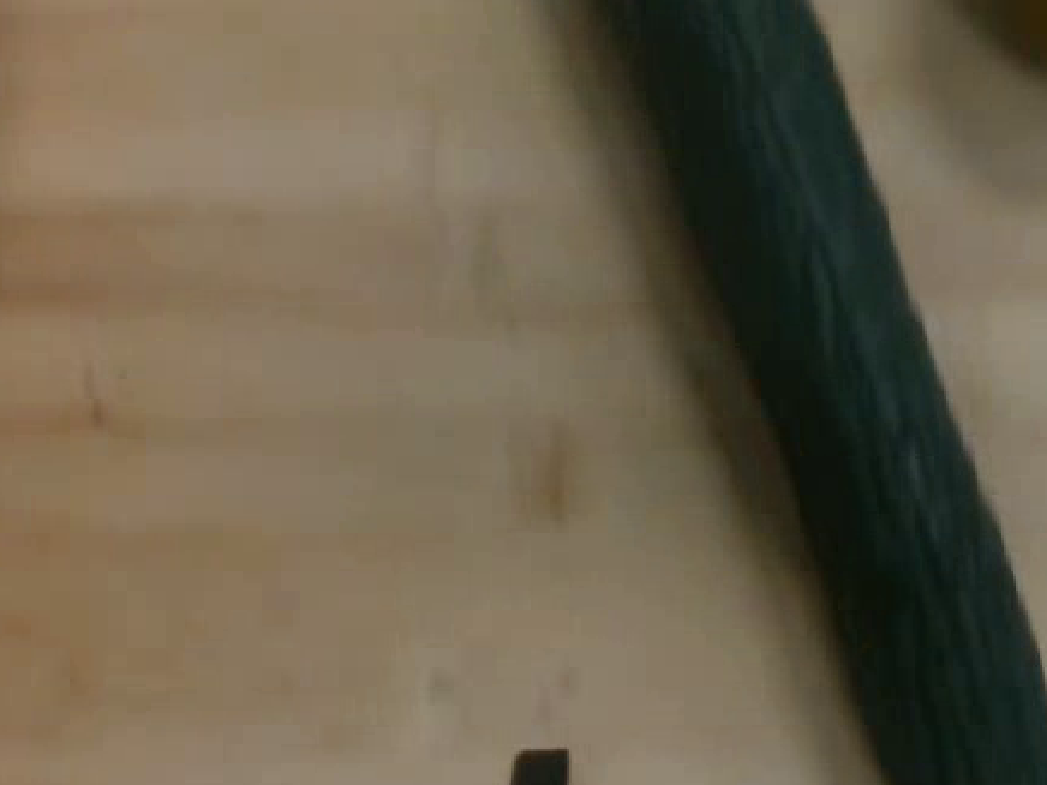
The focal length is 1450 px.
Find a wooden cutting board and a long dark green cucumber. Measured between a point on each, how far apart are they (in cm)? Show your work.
Wooden cutting board: pixel (361, 483), depth ≈ 31.5 cm
Long dark green cucumber: pixel (724, 42), depth ≈ 27.4 cm
Gap across the image ≈ 11.2 cm
Depth gap = 31.5 - 27.4 = 4.1 cm
Straight-line distance = √(gap across the image² + depth gap²) = √(11.2² + 4.1²) = 11.9 cm
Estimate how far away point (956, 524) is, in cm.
26.9
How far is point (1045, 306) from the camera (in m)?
0.30
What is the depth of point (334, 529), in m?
0.31
